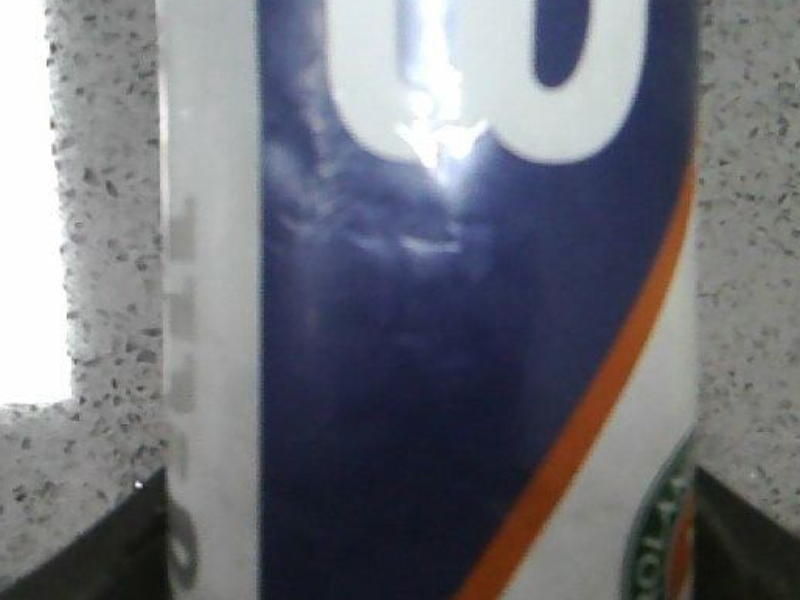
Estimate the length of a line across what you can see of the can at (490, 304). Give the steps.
Physical size ≈ 5.8 cm
Edges: (163, 304), (695, 304)
Size in the image = 695 - 163 = 532 px
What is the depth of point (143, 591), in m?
0.085
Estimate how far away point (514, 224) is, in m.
0.075
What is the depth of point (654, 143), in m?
0.079
